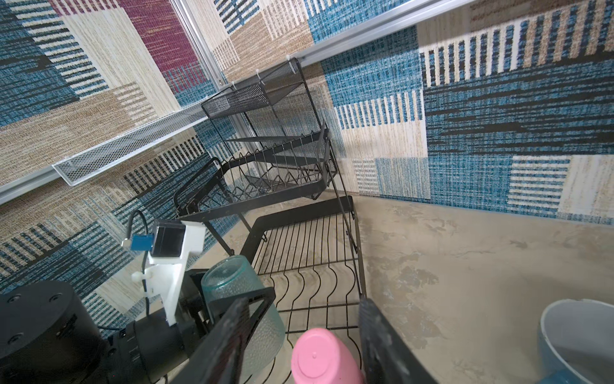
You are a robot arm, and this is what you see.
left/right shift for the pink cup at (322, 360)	right by 2 cm
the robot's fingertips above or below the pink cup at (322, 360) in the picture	above
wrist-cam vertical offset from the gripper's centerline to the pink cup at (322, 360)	down by 17 cm
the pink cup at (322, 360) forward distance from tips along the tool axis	7 cm
